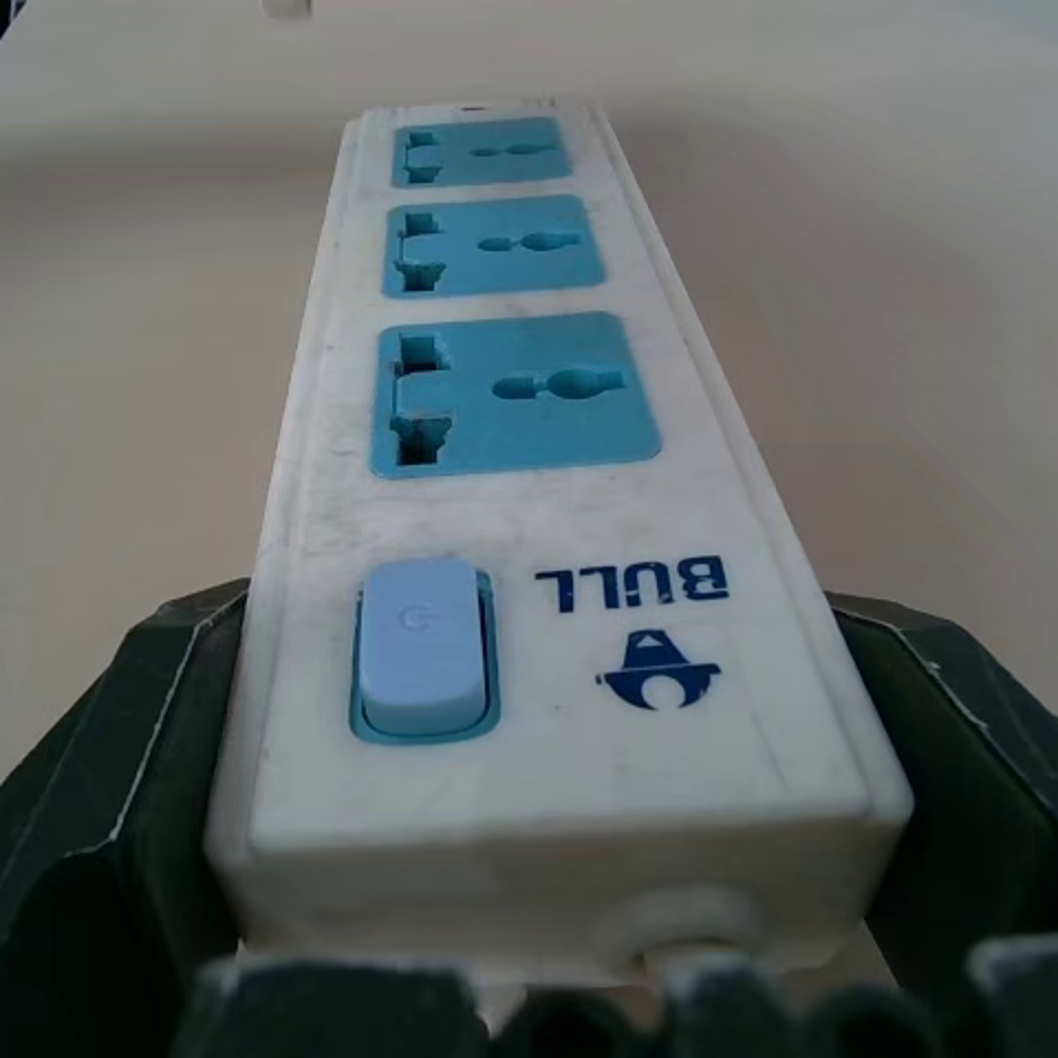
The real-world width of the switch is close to 10 millimeters.
